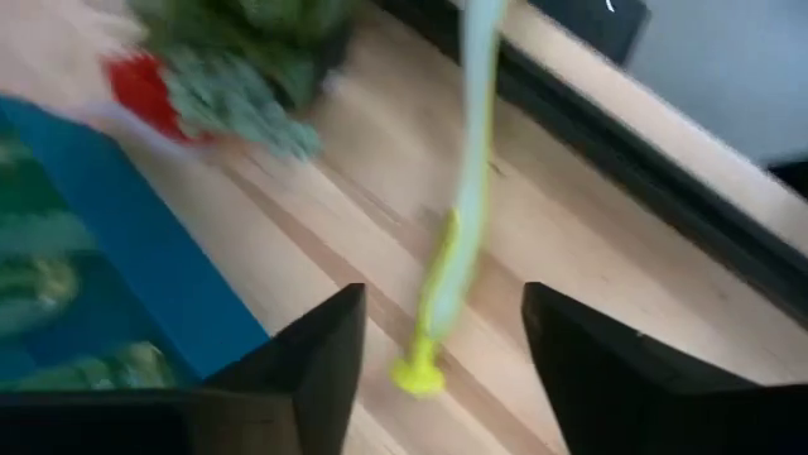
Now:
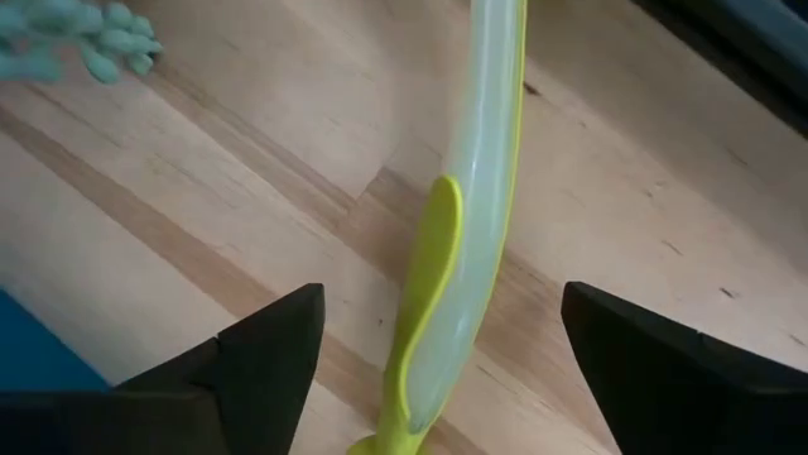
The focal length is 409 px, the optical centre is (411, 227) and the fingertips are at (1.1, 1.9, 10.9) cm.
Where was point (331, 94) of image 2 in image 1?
[398, 168]
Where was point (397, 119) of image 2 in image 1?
[428, 180]
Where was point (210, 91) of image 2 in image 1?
[341, 166]
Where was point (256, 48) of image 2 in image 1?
[366, 147]
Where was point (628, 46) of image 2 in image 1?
[539, 147]
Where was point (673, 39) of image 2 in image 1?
[558, 144]
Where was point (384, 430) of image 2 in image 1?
[411, 339]
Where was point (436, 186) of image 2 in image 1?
[447, 214]
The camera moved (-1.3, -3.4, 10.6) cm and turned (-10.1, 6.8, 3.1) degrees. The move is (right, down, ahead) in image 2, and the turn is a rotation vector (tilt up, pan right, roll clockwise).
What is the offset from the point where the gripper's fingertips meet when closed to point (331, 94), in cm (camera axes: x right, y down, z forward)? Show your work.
Match in image 1: (398, 168)
Lens distortion: small, but the parallax is too slight for a reliable depth
Depth by eye ≈ 11.4 cm
Right of the camera = (x − centre x) × depth ÷ focal length = (331 − 411) × 11.4 ÷ 409 = -2.2 cm
Down from the camera = (y − centre y) × depth ÷ focal length = (94 − 227) × 11.4 ÷ 409 = -3.7 cm
Offset = (right, down, depth) − fingertips = (-2.2, -3.7, 11.4) − (1.1, 1.9, 10.9) = (-3.3, -5.6, 0.5) cm
Would the fingertips close on that exact spot? no
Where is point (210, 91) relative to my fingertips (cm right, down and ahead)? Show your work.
Match in image 1: (341, 166)
Lens distortion: small
With the camera's turn undone = (341, 166) rotated by (10.1, -6.8, -3.1) degrees = (280, 92)
Disparity in x = 280 − 210 = 70 px
Pixels from centre = 280 − 411 = -131 px
Depth = (focal length × move right − pixels from centre × move ahead) ÷ disparity = (409 × (-1.3) − (-131) × 10.6) ÷ 70 = (-531.7 − (-1388.6)) ÷ 70 = 856.9 ÷ 70 = 12.2 cm
Right of the camera = (x − centre x) × depth ÷ focal length = (210 − 411) × 12.2 ÷ 409 = -6.0 cm
Down from the camera = (y − centre y) × depth ÷ focal length = (91 − 227) × 12.2 ÷ 409 = -4.1 cm
Offset = (right, down, depth) − fingertips = (-6.0, -4.1, 12.2) − (1.1, 1.9, 10.9) = (-7.1, -6.0, 1.3) cm
Would the fingertips close on that exact spot? no
